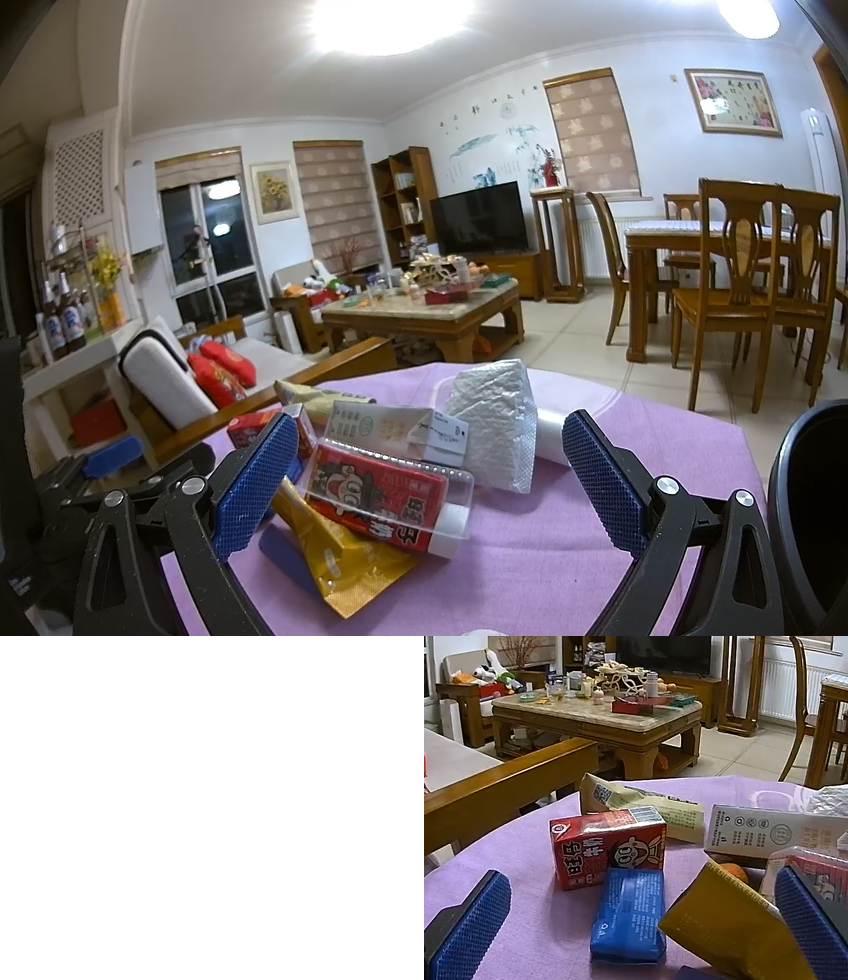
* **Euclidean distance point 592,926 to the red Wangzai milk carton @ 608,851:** 0.07 m
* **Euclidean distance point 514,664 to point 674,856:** 4.01 m
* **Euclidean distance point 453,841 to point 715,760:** 2.13 m
